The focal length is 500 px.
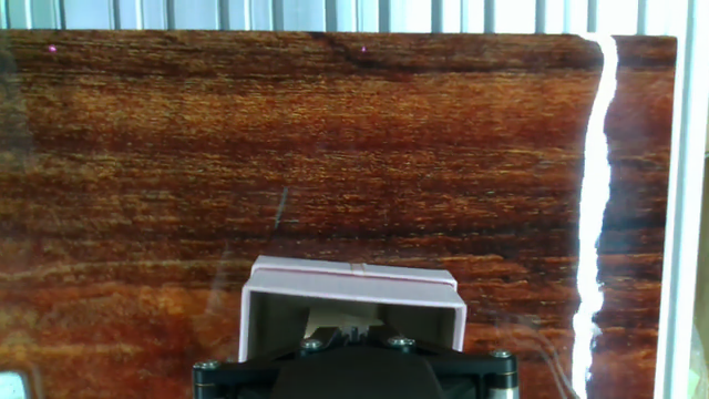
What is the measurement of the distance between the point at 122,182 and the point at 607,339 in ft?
1.354

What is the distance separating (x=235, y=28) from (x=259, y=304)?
0.693 ft

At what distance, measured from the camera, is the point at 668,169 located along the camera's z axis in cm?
40.4

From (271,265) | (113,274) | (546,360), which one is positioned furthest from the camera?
(546,360)

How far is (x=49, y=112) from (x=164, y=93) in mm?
87

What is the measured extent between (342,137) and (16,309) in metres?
0.290

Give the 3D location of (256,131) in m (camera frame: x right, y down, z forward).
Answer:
(-0.079, -0.058, 0.385)

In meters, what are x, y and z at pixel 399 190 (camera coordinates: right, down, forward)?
(0.033, -0.013, 0.396)

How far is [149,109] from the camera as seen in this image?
0.379 metres

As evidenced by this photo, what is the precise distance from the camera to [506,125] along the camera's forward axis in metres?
0.394

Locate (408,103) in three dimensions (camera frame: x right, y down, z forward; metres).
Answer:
(0.039, -0.080, 0.388)

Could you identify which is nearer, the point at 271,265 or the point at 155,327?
the point at 271,265

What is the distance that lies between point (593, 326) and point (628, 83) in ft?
0.651

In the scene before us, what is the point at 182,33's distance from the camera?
374 mm

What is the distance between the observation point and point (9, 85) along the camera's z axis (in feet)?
1.221

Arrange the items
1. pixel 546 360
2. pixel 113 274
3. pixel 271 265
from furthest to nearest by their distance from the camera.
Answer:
pixel 546 360
pixel 113 274
pixel 271 265

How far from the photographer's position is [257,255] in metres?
0.398

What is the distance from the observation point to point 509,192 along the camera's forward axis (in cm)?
40.1

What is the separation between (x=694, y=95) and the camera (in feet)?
1.306

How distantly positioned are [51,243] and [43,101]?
10.8 centimetres

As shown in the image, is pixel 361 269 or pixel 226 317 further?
pixel 226 317

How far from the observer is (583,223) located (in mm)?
407

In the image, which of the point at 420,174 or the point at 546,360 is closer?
the point at 420,174
